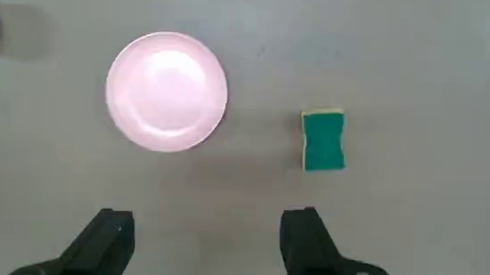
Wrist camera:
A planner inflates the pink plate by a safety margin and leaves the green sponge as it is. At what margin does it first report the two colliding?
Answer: About 0.125 m.
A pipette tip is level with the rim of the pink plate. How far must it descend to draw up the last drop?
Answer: About 0.018 m.
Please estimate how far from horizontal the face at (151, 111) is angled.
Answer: About 3 deg.
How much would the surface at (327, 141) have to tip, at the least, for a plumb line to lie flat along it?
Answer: About 88 deg.
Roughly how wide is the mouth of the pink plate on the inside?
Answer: About 0.188 m.
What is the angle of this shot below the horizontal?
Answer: About 78 deg.
